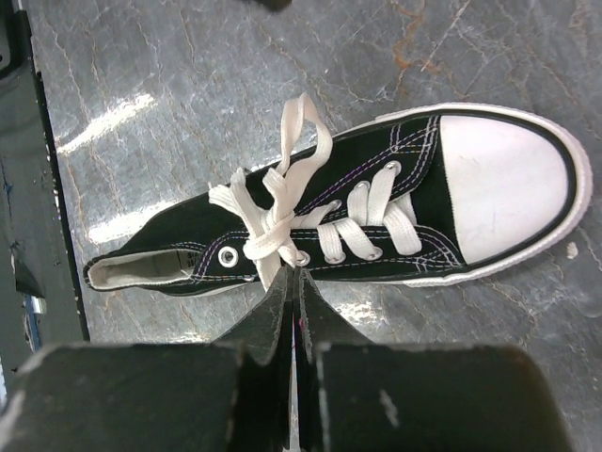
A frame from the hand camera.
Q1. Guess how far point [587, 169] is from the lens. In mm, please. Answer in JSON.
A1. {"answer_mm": 149}

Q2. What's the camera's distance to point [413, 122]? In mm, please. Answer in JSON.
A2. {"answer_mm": 179}

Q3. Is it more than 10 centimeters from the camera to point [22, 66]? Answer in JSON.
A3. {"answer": true}

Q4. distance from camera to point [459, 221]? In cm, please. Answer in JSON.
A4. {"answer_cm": 15.8}

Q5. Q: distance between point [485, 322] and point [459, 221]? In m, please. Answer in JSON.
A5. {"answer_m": 0.074}

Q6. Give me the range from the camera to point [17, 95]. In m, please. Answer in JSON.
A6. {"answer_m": 0.340}

